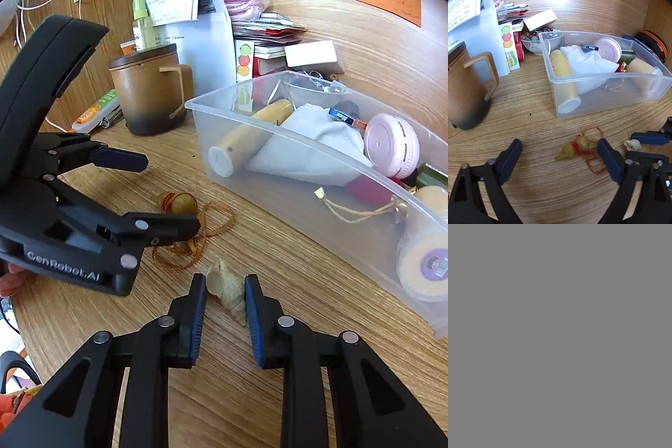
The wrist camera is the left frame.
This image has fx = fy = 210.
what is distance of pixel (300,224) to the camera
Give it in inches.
roughly 5.6 inches

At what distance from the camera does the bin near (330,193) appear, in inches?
roughly 4.1 inches

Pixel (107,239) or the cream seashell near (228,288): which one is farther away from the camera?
the cream seashell near (228,288)

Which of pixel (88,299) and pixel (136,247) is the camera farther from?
pixel (88,299)

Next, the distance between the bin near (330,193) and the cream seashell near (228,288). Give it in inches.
roughly 3.0 inches

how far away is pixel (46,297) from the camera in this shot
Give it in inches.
roughly 4.9 inches

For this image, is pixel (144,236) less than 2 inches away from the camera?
no

